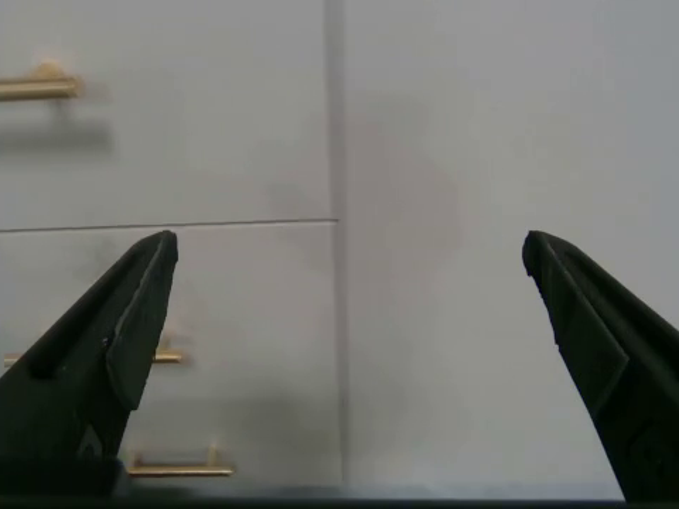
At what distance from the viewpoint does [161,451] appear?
56.8 centimetres

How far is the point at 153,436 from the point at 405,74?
497mm

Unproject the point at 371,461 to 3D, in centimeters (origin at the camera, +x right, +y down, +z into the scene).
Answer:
(4.2, 28.4, 63.4)

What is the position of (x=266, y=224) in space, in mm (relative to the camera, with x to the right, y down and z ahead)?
(-53, -21, 325)

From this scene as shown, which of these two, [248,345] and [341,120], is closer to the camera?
[341,120]

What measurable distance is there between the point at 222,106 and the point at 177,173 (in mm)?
57

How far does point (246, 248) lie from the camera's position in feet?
1.109

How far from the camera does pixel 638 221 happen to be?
1.126 feet

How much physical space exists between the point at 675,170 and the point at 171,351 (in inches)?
16.33

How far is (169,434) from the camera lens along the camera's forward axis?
0.539m

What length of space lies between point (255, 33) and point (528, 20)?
141 millimetres

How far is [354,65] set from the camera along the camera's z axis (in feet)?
0.825

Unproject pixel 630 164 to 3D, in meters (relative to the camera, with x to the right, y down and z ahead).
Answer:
(0.188, -0.058, 0.307)

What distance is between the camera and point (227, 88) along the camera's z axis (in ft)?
0.836

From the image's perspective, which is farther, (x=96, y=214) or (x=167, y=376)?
(x=167, y=376)

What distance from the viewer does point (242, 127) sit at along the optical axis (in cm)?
27.2

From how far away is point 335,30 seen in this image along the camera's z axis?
238 mm

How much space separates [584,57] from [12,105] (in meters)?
0.318

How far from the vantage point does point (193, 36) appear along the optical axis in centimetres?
23.4

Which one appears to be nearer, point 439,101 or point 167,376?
point 439,101

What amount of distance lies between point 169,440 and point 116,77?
1.477 ft
